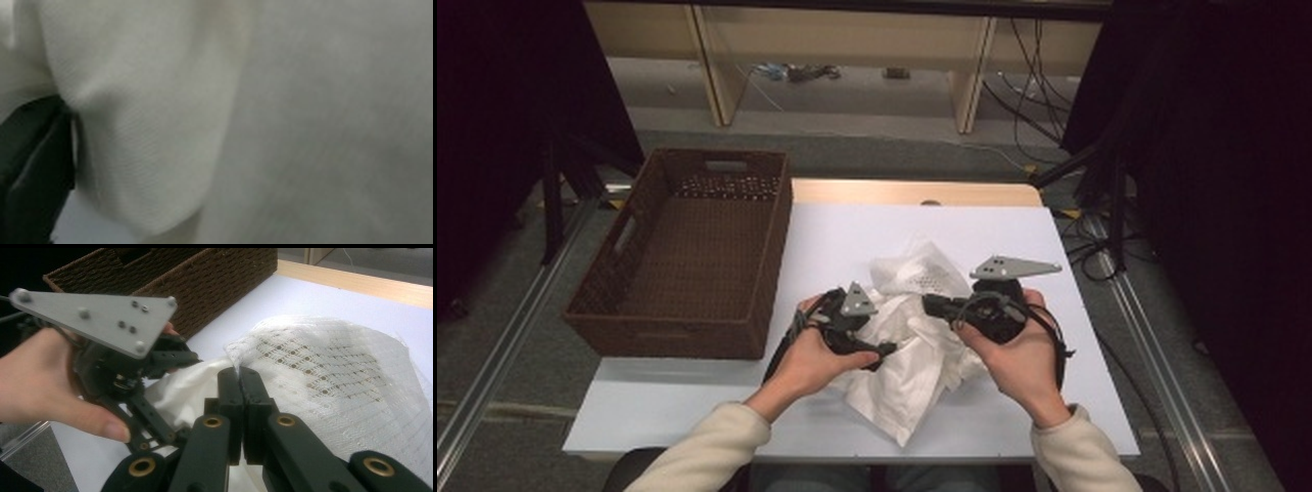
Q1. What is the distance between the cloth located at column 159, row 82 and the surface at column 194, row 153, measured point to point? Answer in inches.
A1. 0.5

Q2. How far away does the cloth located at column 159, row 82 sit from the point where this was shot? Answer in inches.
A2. 3.1

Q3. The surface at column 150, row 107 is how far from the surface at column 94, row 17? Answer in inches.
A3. 0.7

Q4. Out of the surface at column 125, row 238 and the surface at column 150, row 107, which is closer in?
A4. surface at column 150, row 107

